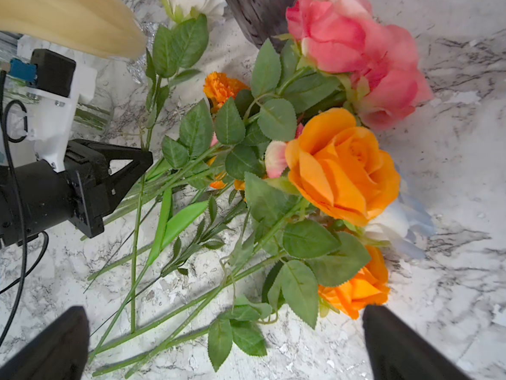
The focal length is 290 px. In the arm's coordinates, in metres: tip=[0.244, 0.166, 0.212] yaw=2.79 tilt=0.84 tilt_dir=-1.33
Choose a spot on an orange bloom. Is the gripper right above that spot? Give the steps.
Orange bloom: pixel (366, 291)
Going straight down, the gripper lands at: (324, 268)
Gap right in the image ≈ 0.026 m
Gap up in the image ≈ -0.015 m
Image right, in the arm's axes = (cos(yaw), sin(yaw)) = (cos(2.79), sin(2.79)) = (-0.939, 0.344)
Image up, in the arm's axes = (-sin(yaw), cos(yaw)) = (-0.344, -0.939)
Move = gap right · image right + gap up · image up = 0.026 · (-0.939, 0.344) + (-0.015) · (-0.344, -0.939) = (-0.019, 0.023) m
New position = tip + move = (0.244, 0.166) + (-0.019, 0.023) = (0.225, 0.189) m
Distance to move = √((-0.019)² + 0.023²) = 0.030 m
Lined up (within 0.02 m)? 0.030 ≥ 0.02, so no
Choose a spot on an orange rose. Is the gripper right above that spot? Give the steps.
Orange rose: pixel (343, 175)
Going straight down, the gripper lands at: (324, 268)
Gap right in the image ≈ 0.026 m
Gap up in the image ≈ 0.057 m
Image right, in the arm's axes = (cos(yaw), sin(yaw)) = (cos(2.79), sin(2.79)) = (-0.939, 0.344)
Image up, in the arm's axes = (-sin(yaw), cos(yaw)) = (-0.344, -0.939)
Move = gap right · image right + gap up · image up = 0.026 · (-0.939, 0.344) + 0.057 · (-0.344, -0.939) = (-0.044, -0.045) m
New position = tip + move = (0.244, 0.166) + (-0.044, -0.045) = (0.200, 0.121) m
Distance to move = √((-0.044)² + (-0.045)²) = 0.063 m
Lined up (within 0.02 m)? 0.063 ≥ 0.02, so no
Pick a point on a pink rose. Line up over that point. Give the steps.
Pink rose: pixel (360, 48)
Going straight down, the gripper lands at: (324, 268)
Gap right in the image ≈ 0.040 m
Gap up in the image ≈ 0.148 m
Image right, in the arm's axes = (cos(yaw), sin(yaw)) = (cos(2.79), sin(2.79)) = (-0.939, 0.344)
Image up, in the arm's axes = (-sin(yaw), cos(yaw)) = (-0.344, -0.939)
Move = gap right · image right + gap up · image up = 0.040 · (-0.939, 0.344) + 0.148 · (-0.344, -0.939) = (-0.088, -0.125) m
New position = tip + move = (0.244, 0.166) + (-0.088, -0.125) = (0.156, 0.041) m
Distance to move = √((-0.088)² + (-0.125)²) = 0.153 m
Lined up before moving (within 0.02 m)? 0.153 ≥ 0.02, so no
